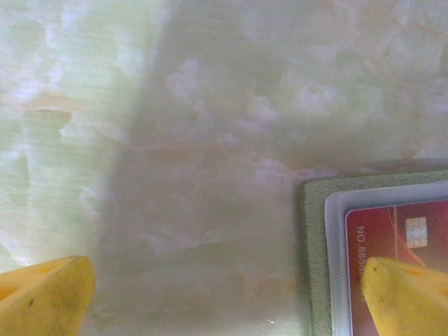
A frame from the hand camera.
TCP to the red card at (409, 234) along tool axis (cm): 0.6
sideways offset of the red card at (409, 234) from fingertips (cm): right by 6.5
